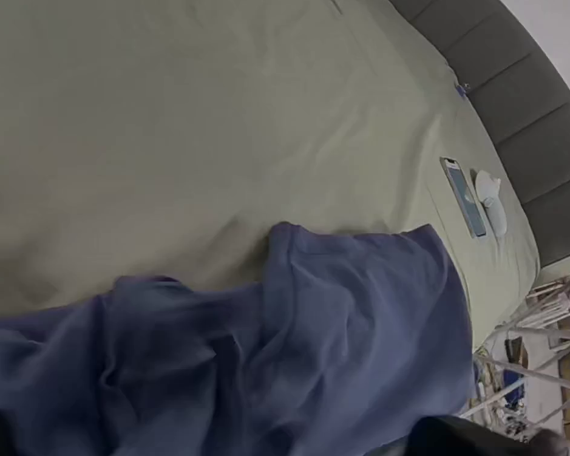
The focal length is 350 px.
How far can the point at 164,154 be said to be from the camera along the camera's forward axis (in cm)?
19.6

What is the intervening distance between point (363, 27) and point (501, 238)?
0.480 m

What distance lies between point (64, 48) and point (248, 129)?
0.147 metres

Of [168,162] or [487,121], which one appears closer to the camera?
[168,162]

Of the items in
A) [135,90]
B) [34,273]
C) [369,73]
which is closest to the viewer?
[34,273]

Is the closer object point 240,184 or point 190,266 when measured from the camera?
point 190,266

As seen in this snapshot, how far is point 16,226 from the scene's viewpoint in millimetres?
125

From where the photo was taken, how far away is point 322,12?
50.7 centimetres

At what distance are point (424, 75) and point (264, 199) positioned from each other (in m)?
0.655

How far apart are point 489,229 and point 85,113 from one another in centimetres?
65.7

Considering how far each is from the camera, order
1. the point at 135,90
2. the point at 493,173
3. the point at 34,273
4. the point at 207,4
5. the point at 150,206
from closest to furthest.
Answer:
the point at 34,273 → the point at 150,206 → the point at 135,90 → the point at 207,4 → the point at 493,173

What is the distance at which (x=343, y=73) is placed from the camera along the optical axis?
0.429 meters

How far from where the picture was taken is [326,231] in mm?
269

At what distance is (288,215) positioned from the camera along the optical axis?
0.802 feet

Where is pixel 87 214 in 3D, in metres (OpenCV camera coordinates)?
(-0.097, -0.008, 0.151)

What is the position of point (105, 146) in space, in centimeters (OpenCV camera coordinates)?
(-9.9, -4.8, 17.3)

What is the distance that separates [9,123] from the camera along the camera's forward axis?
0.139m

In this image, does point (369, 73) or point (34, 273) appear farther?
point (369, 73)

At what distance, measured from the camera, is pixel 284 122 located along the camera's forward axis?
290 millimetres

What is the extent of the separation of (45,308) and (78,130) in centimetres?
10.3

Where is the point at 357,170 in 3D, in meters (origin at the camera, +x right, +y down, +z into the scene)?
(0.072, -0.057, 0.337)

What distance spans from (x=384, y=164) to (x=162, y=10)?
0.279 metres

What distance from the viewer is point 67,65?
0.177 meters
